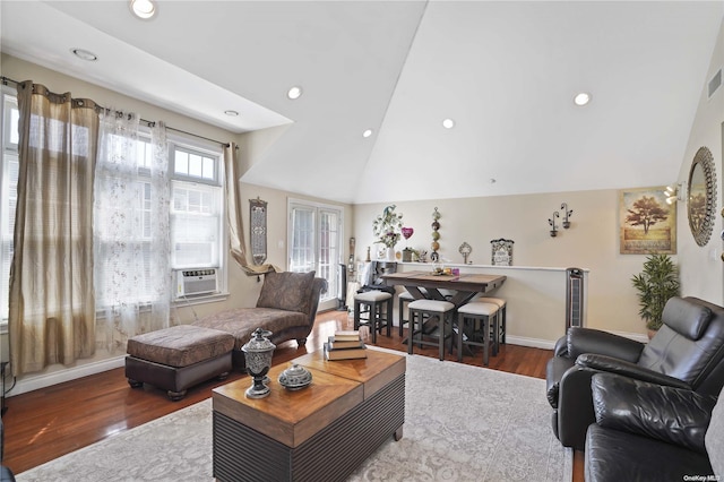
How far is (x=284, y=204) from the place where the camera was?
5.52m

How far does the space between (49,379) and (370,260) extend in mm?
4457

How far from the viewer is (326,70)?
3.67 meters

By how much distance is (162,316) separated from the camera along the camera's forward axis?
3.76 m

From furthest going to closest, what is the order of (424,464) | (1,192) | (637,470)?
(1,192), (424,464), (637,470)

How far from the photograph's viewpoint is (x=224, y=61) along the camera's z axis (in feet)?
10.0

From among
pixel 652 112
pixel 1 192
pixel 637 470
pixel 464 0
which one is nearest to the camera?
pixel 637 470

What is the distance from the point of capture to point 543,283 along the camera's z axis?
14.2 feet

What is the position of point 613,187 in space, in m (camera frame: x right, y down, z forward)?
(3.46, -0.74, 4.71)

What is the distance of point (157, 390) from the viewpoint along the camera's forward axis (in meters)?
3.01

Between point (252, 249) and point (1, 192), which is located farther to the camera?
point (252, 249)

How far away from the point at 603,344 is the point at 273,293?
354 cm

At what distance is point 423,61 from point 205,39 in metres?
2.49

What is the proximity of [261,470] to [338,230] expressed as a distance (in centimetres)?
534

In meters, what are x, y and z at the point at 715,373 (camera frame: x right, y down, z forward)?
(1.81, 0.68, 1.76)

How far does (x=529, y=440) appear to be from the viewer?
2.25 meters

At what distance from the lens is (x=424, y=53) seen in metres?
4.03

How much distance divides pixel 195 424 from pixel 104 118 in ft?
9.70

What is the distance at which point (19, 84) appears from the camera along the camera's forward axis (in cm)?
278

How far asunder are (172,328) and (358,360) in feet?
7.00

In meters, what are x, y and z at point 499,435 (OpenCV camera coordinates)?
(0.93, 1.32, 2.33)

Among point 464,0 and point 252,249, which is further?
point 252,249

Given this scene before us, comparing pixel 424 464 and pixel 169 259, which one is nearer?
pixel 424 464
